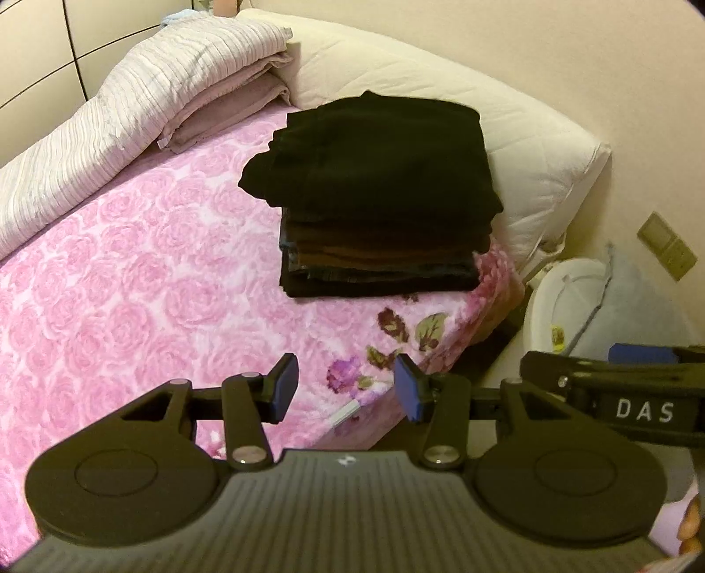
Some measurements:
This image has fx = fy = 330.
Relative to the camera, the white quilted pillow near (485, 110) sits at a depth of 57.1 cm.
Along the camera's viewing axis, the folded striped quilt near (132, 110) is 68.2 cm out.
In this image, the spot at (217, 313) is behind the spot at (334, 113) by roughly 11.6 cm.
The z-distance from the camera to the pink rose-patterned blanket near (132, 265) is 64.5 cm.
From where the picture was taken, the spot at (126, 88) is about 76.2 cm away.
